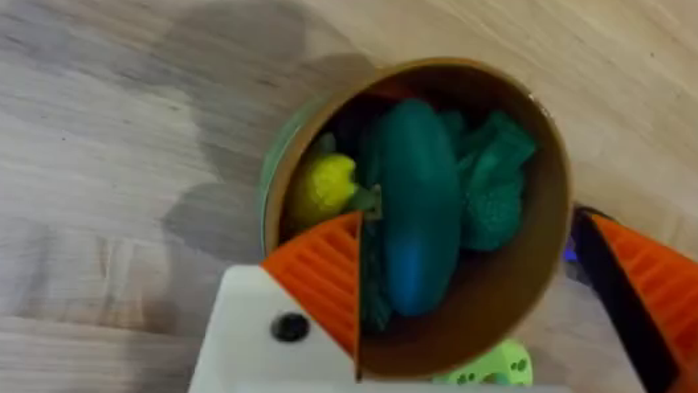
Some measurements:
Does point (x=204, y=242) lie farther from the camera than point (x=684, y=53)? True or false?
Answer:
False.
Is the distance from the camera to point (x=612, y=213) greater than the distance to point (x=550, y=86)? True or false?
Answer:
True.
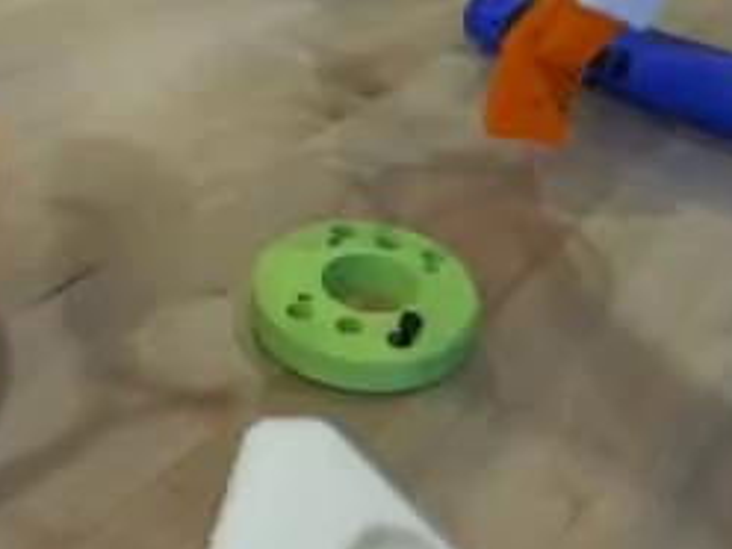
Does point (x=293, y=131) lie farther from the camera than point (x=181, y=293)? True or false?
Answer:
True.
